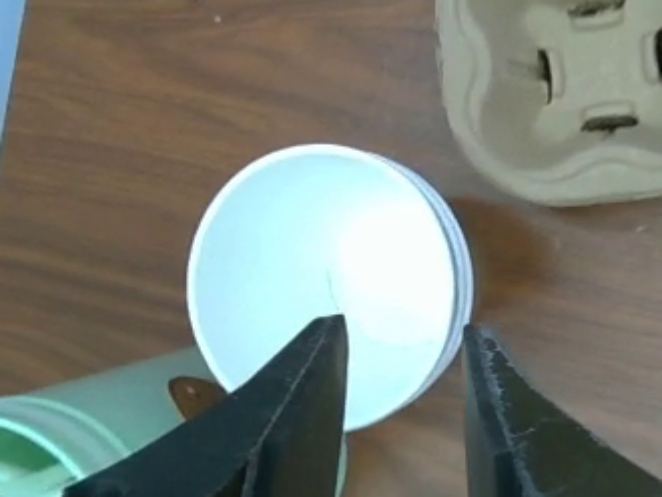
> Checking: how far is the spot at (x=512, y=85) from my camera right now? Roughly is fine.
About 27 cm.
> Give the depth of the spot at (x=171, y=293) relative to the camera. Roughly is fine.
Estimated at 40 cm.
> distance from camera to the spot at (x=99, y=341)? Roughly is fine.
The camera is 42 cm from the spot at (x=99, y=341).
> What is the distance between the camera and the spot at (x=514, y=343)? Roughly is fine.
33 cm, roughly.
